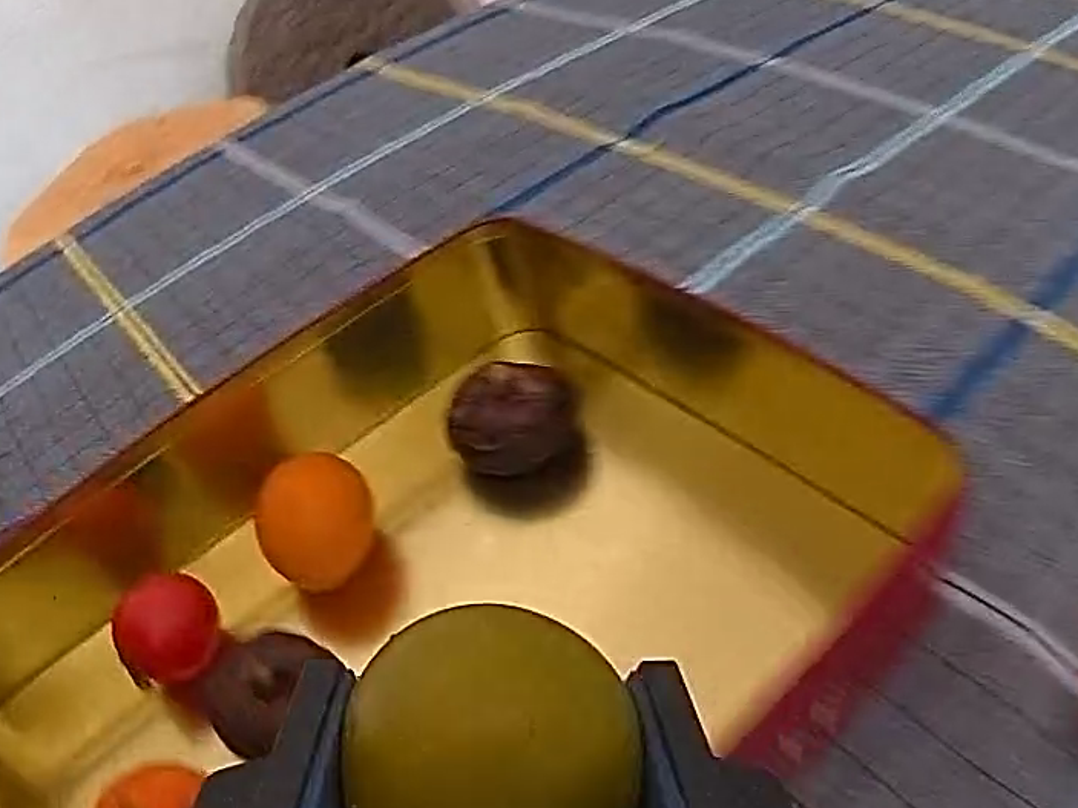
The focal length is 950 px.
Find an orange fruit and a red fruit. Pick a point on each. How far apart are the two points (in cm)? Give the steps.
Orange fruit: pixel (312, 502), depth ~ 25.0 cm
Red fruit: pixel (167, 626), depth ~ 23.8 cm
Gap in the image plane ~ 5.0 cm
Depth gap = 25.0 - 23.8 = 1.2 cm
Distance = sqrt(gap in the image plane**2 + depth gap**2) = sqrt(5.0**2 + 1.2**2) = 5.1 cm
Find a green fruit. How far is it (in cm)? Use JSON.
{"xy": [491, 736], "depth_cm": 9.7}
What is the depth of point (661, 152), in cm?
39.6
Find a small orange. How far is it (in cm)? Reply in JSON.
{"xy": [151, 807], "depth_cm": 19.1}
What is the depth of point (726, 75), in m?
0.44
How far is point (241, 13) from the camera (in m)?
1.55
